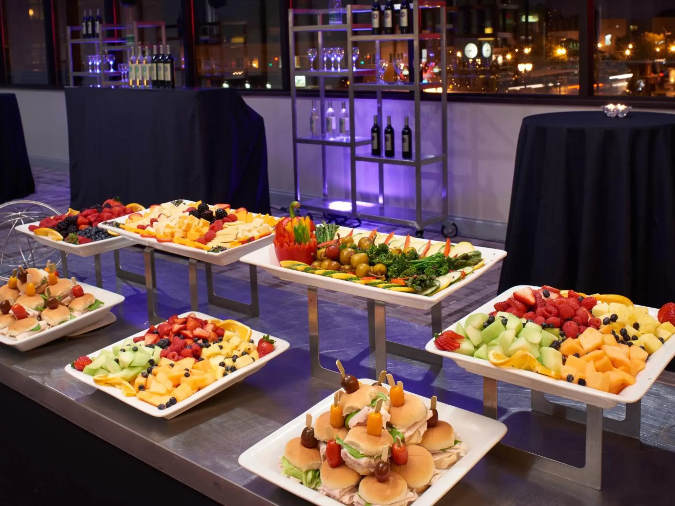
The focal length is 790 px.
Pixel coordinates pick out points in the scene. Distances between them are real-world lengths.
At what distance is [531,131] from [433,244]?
1.25 metres

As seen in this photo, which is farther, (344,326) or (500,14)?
(500,14)

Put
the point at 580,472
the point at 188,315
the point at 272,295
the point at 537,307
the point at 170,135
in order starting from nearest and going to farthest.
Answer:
the point at 580,472 < the point at 537,307 < the point at 188,315 < the point at 272,295 < the point at 170,135

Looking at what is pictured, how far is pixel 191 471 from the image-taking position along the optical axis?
1.36m

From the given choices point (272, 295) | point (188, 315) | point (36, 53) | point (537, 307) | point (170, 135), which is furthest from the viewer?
point (36, 53)

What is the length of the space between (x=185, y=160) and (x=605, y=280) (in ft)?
8.53

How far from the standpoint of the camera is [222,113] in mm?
4640

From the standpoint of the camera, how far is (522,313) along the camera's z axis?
1.52 m

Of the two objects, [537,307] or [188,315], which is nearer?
[537,307]

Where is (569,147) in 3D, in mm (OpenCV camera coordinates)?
(834, -381, 2847)

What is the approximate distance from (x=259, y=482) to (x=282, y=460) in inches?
2.6

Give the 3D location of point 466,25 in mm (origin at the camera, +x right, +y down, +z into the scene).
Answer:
(837, -1480, 5150)

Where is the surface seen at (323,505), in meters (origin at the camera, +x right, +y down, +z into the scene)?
(-0.02, 0.37, 1.14)

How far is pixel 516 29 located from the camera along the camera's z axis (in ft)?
16.4

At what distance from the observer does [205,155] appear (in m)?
4.53

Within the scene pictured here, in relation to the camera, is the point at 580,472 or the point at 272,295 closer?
the point at 580,472

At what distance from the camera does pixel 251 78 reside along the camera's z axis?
667cm

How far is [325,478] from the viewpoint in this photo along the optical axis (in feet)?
3.82

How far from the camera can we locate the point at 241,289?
7.69ft

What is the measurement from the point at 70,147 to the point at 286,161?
1.65 metres

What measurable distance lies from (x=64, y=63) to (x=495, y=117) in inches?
213

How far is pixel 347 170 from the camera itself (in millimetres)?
5895

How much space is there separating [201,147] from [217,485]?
340 centimetres
